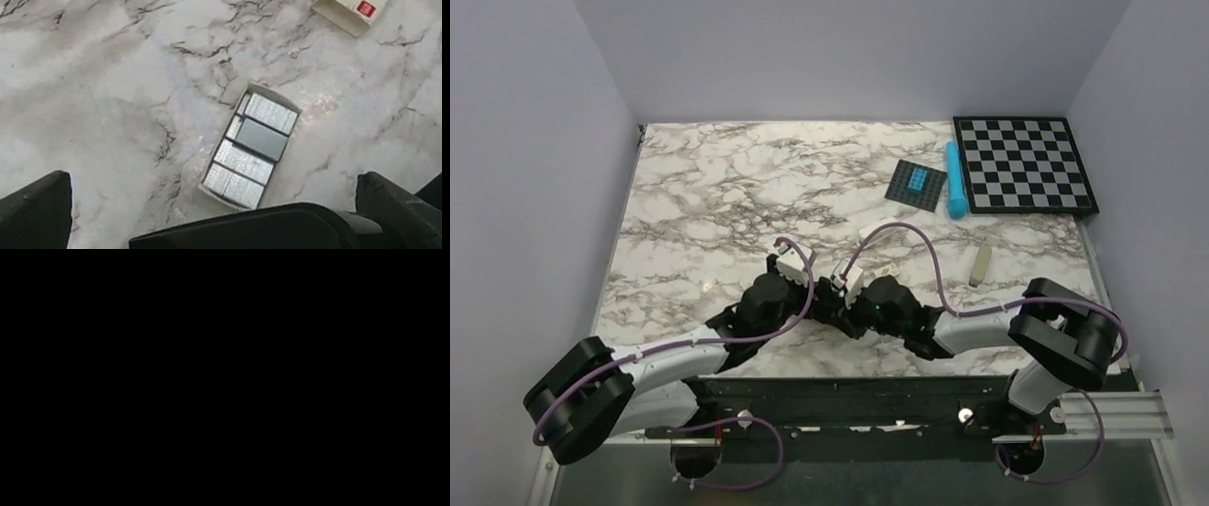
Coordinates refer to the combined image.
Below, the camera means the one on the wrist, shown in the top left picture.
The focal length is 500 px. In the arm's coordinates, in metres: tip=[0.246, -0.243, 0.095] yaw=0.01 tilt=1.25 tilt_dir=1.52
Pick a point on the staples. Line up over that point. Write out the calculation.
Staples: pixel (251, 147)
Spot straight below the gripper: (190, 229)
Error right in the picture: about 0.026 m
Error up in the picture: about 0.037 m
Picture right, in the arm's axes = (cos(yaw), sin(yaw)) = (cos(0.01), sin(0.01)) = (1.000, 0.010)
Picture up, in the arm's axes = (-sin(yaw), cos(yaw)) = (-0.010, 1.000)
Move = error right * picture right + error up * picture up = 0.026 * (1.000, 0.010) + 0.037 * (-0.010, 1.000) = (0.026, 0.037) m
New position = tip + move = (0.246, -0.243) + (0.026, 0.037) = (0.272, -0.206) m
Distance to move = sqrt(0.026^2 + 0.037^2) = 0.045 m
Lined up before the move (within 0.02 m)? 0.045 >= 0.02, so no
